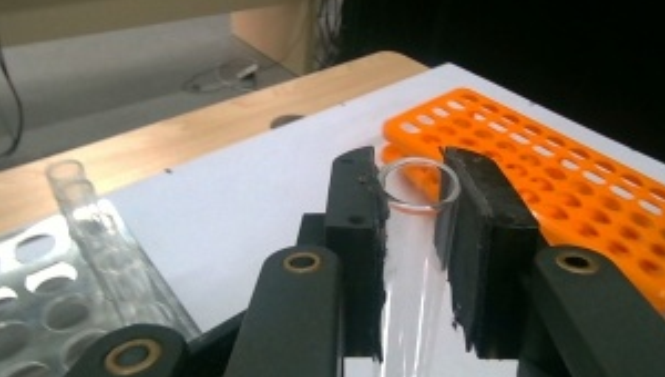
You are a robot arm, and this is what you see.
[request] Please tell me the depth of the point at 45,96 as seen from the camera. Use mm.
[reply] 1745
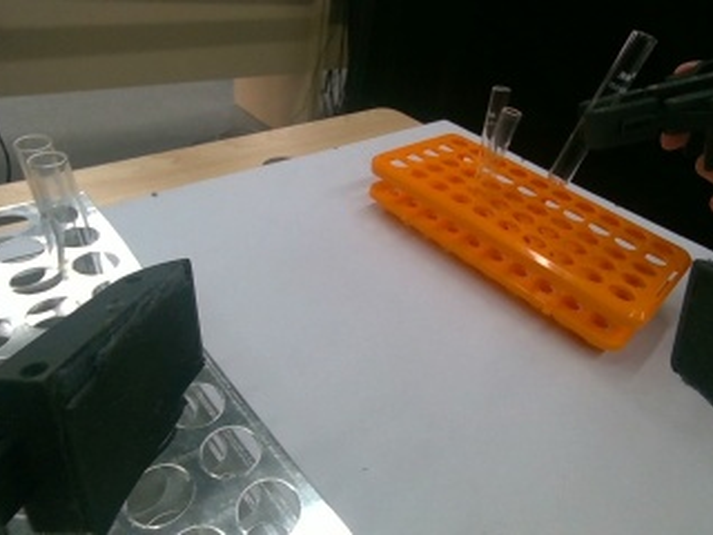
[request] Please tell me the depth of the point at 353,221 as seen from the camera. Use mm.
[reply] 416
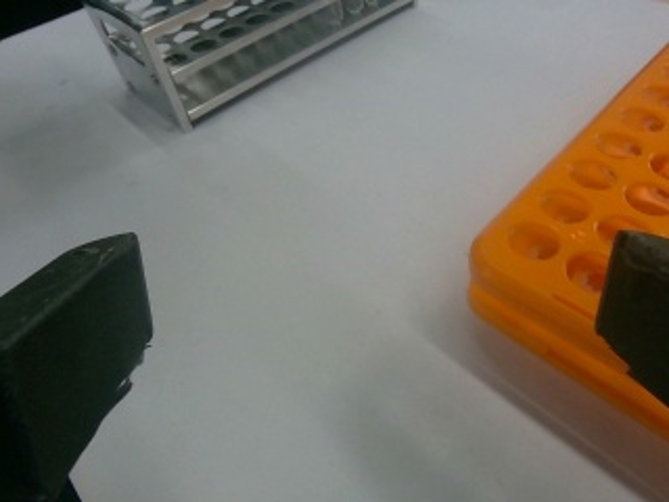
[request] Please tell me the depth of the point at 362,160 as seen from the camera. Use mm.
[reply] 278
